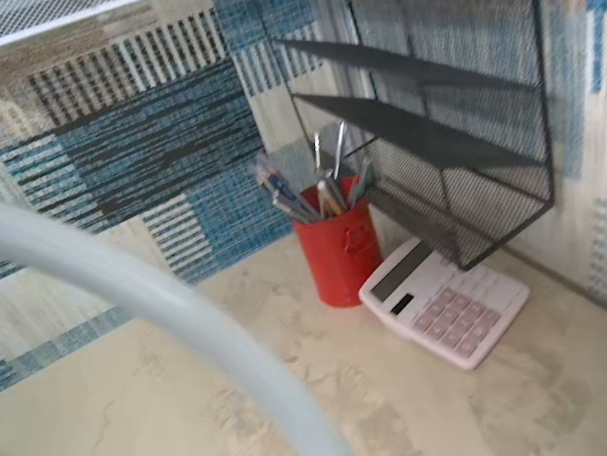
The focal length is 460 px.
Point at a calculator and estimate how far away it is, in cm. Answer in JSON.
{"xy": [443, 307], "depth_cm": 48.3}
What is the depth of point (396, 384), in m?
0.45
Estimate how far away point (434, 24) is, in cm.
51.8
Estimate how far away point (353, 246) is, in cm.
51.4
